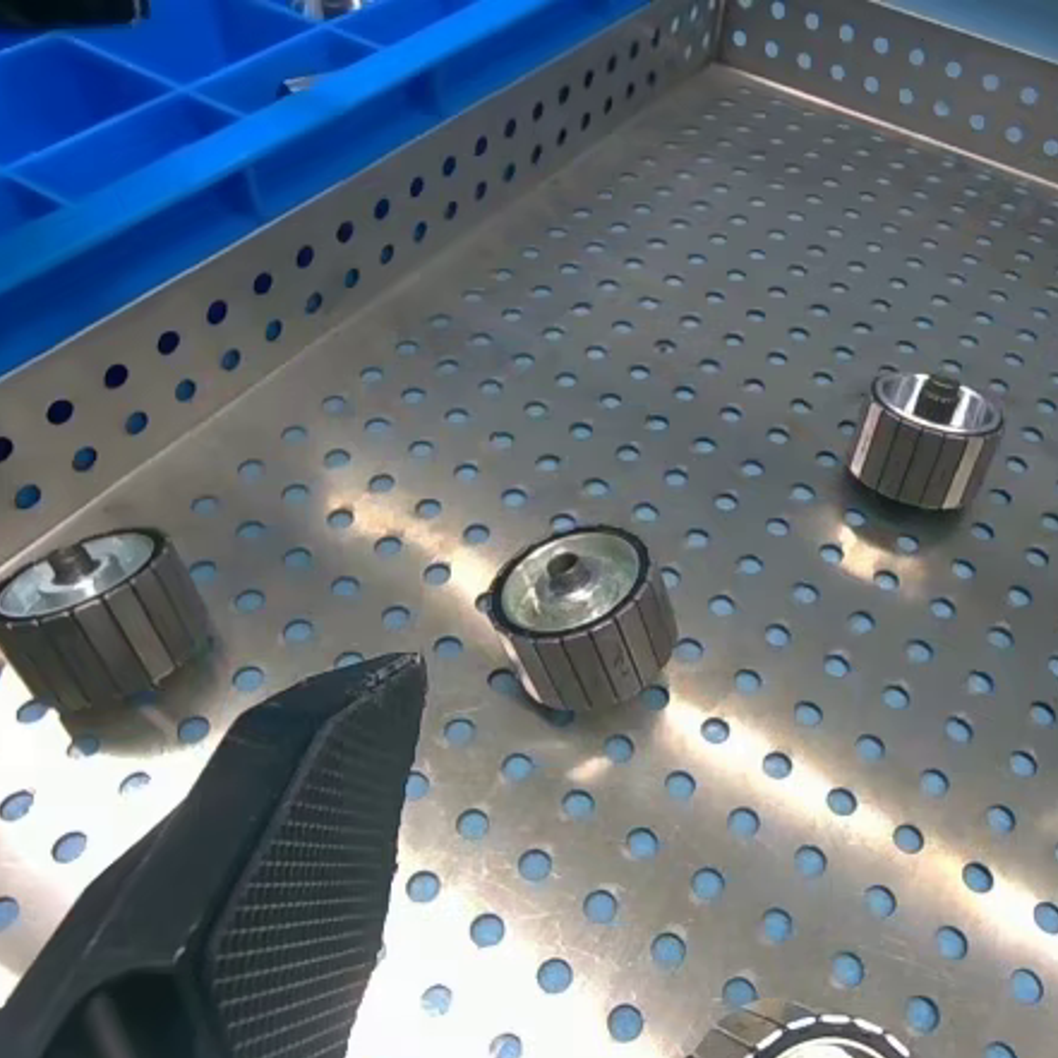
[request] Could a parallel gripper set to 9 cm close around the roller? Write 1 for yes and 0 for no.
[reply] 1
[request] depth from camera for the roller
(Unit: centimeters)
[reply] 21.4 cm.
